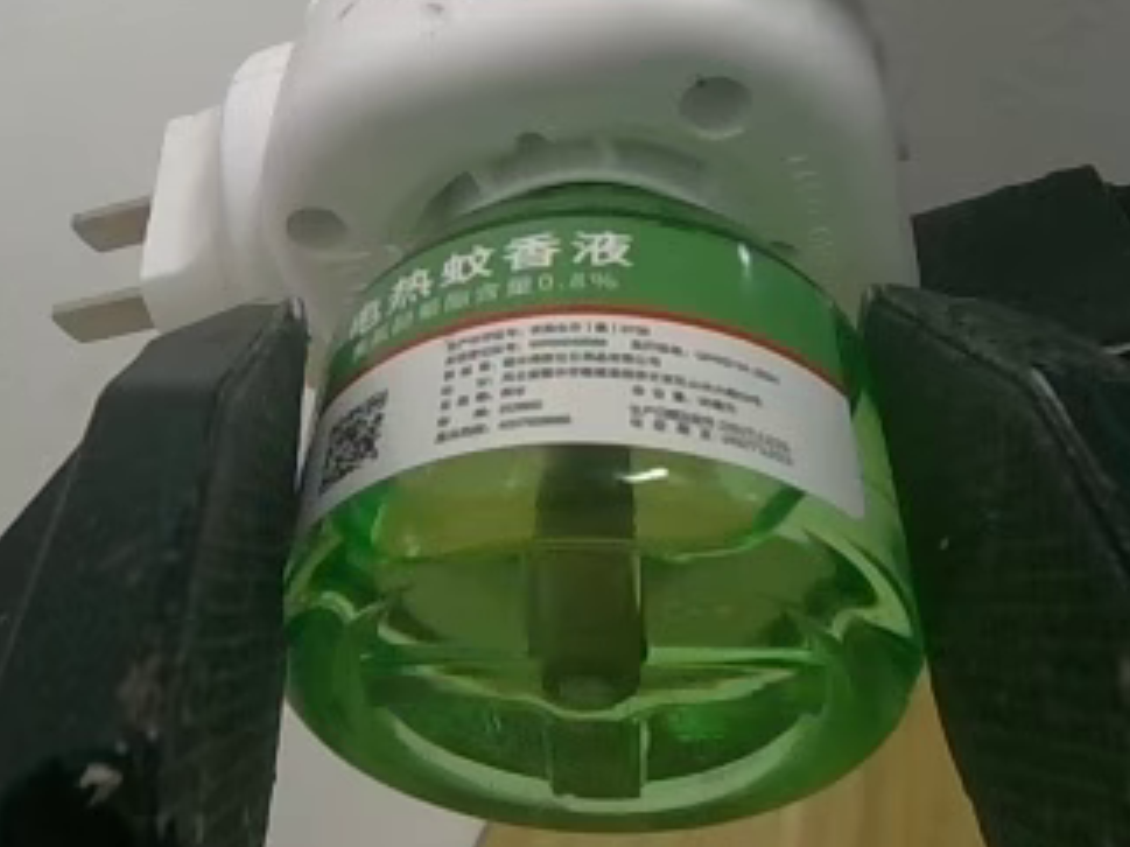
the green liquid bottle seen at (599, 575) width: 36 mm
